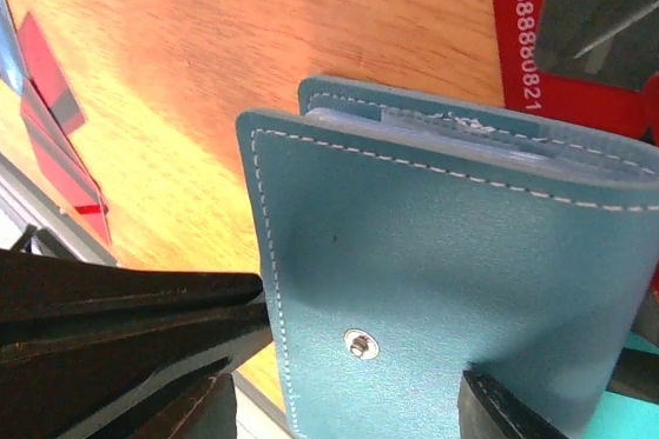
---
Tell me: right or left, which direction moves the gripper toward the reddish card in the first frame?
left

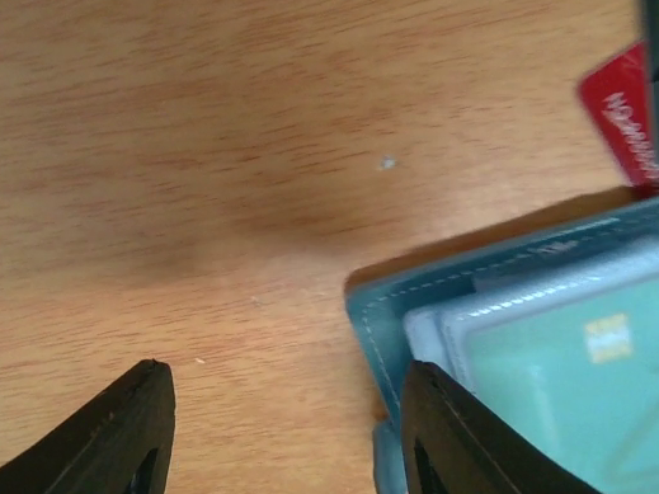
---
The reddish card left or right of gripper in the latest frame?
right

